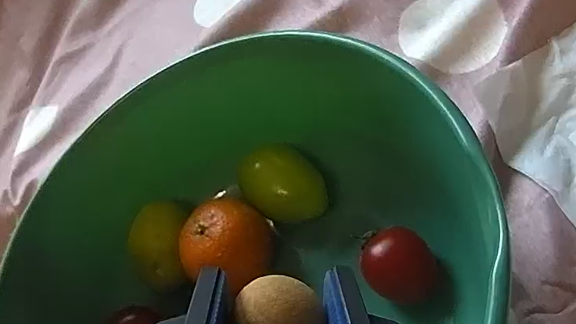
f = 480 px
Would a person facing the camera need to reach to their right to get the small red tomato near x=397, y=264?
No
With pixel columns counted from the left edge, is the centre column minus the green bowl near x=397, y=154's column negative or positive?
Negative
